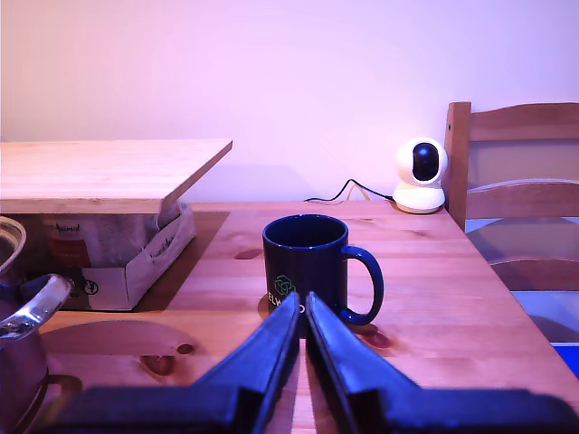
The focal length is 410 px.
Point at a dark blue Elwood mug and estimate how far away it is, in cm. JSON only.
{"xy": [312, 262], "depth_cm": 35.3}
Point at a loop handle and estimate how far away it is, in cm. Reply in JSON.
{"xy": [32, 308], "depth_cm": 26.3}
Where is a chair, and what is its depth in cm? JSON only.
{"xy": [517, 201], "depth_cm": 72.1}
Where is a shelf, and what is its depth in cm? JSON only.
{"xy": [100, 173], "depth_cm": 45.4}
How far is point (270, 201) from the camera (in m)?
0.764
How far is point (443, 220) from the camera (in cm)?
68.3
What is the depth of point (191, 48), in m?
0.671
